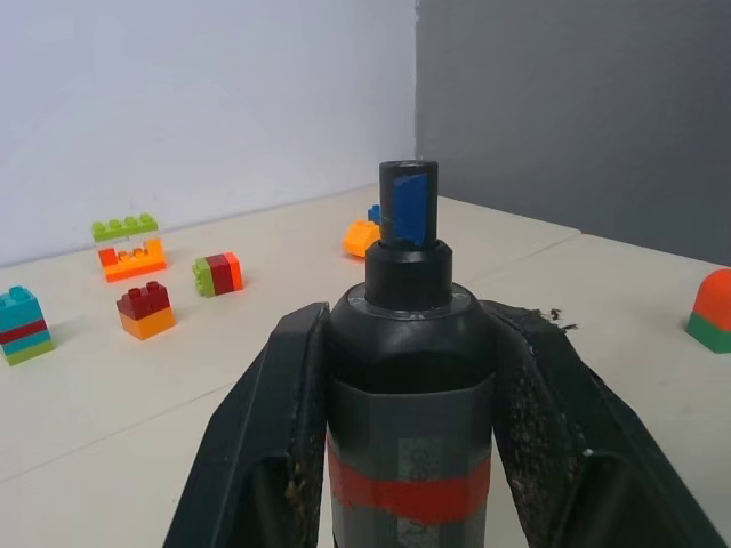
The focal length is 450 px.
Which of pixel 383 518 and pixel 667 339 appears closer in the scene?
pixel 383 518

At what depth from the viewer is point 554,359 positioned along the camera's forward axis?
70 millimetres

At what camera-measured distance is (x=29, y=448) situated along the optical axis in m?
0.255

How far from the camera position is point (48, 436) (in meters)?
0.263

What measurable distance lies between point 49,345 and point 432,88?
2.391 ft

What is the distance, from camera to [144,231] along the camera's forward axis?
489mm

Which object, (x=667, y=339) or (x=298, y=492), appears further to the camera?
(x=667, y=339)

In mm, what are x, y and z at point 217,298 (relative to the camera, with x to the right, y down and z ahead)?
(-137, 20, 431)

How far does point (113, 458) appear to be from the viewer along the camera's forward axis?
0.808 ft

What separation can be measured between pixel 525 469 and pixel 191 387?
0.905ft

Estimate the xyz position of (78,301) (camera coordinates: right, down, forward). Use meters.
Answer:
(-0.270, 0.023, 0.429)

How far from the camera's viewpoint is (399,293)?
0.080m

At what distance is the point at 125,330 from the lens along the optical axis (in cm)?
37.6

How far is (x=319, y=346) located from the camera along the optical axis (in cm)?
8.2

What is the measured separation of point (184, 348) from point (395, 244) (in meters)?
0.312

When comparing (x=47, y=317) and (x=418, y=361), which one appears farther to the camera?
(x=47, y=317)

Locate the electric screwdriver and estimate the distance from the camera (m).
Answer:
(410,378), 0.076 m

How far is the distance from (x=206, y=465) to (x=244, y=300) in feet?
1.228
